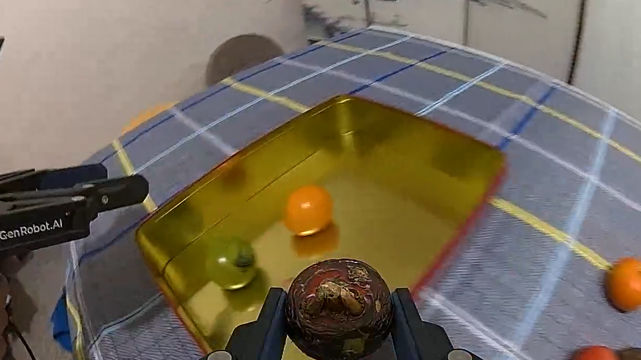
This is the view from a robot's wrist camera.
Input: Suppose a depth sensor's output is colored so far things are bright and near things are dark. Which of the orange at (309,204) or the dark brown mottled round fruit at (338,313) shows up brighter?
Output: the orange
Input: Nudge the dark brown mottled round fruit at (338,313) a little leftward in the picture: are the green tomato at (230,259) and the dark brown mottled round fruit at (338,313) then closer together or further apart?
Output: closer together
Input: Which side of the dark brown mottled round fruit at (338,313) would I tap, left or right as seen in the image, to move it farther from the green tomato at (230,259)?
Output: left
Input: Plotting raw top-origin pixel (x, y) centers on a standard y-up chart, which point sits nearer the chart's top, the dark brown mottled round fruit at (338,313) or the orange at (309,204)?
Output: the dark brown mottled round fruit
